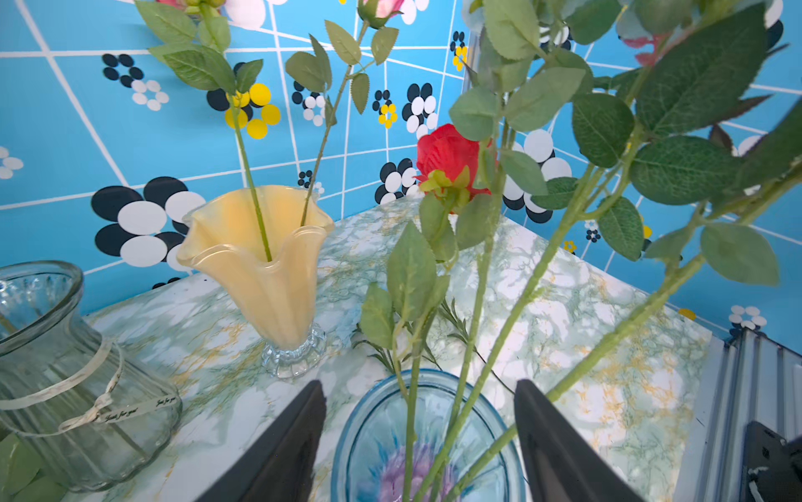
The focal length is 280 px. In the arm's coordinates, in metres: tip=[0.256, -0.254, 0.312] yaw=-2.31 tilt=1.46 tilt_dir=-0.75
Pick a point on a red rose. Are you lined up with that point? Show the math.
Red rose: pixel (447, 160)
Going straight down, the gripper lands: below the picture
Error right in the picture ≈ 0.026 m
Error up in the picture ≈ 0.169 m
Picture right, in the arm's axes = (cos(yaw), sin(yaw)) = (cos(-2.31), sin(-2.31)) = (-0.674, -0.739)
Picture up, in the arm's axes = (-sin(yaw), cos(yaw)) = (0.739, -0.674)
Move = error right × picture right + error up × picture up = 0.026 × (-0.674, -0.739) + 0.169 × (0.739, -0.674) = (0.107, -0.133) m
Goal = tip + move = (0.256, -0.254) + (0.107, -0.133) = (0.363, -0.387) m
Length of the move = √(0.107² + (-0.133)²) = 0.171 m
Lined up (within 0.02 m)? 0.171 ≥ 0.02, so no
